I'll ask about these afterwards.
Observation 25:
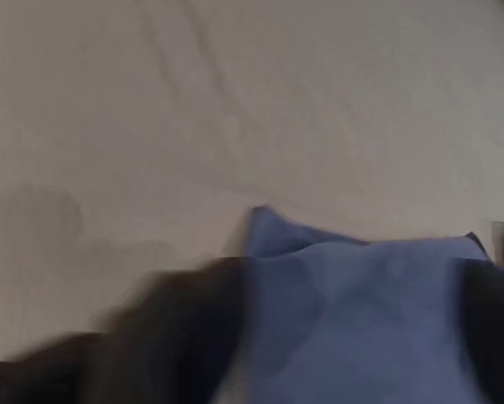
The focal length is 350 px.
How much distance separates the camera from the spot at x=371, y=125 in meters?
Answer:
0.297 meters
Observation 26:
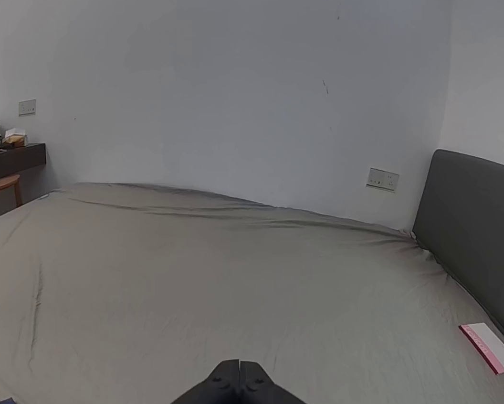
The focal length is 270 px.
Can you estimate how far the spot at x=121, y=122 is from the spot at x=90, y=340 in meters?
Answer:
1.256 meters
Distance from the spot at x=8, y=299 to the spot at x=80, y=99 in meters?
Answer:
1.288 meters
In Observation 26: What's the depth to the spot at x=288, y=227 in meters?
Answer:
1.141 meters
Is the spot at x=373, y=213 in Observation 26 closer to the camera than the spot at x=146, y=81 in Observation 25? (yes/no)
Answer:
no
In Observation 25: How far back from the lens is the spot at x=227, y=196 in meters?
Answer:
0.217 meters
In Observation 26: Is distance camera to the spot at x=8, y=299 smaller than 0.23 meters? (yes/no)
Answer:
no
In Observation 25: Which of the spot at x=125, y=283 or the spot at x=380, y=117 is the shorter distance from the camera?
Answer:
the spot at x=125, y=283
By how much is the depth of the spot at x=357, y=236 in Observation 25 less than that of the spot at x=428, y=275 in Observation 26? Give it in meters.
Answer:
0.663 meters
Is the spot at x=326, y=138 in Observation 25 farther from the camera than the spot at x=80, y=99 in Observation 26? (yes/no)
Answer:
no
